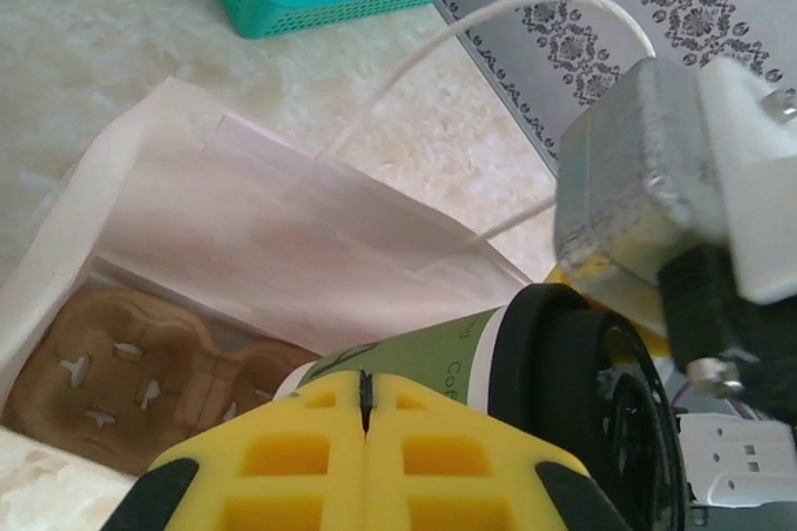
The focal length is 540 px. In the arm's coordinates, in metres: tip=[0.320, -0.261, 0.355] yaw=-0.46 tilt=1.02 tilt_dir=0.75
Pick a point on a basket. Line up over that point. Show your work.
Basket: pixel (263, 11)
Going straight down, the gripper lands at: (119, 452)
Error right in the image ≈ 0.044 m
Error up in the image ≈ 0.355 m
Image right, in the arm's axes = (cos(yaw), sin(yaw)) = (cos(-0.46), sin(-0.46)) = (0.896, -0.444)
Image up, in the arm's axes = (-sin(yaw), cos(yaw)) = (0.444, 0.896)
Move = error right × image right + error up × image up = 0.044 × (0.896, -0.444) + 0.355 × (0.444, 0.896) = (0.197, 0.299) m
Goal = tip + move = (0.320, -0.261) + (0.197, 0.299) = (0.517, 0.038) m
Distance to move = √(0.197² + 0.299²) = 0.358 m
Lined up before moving (within 0.02 m)? 0.358 ≥ 0.02, so no
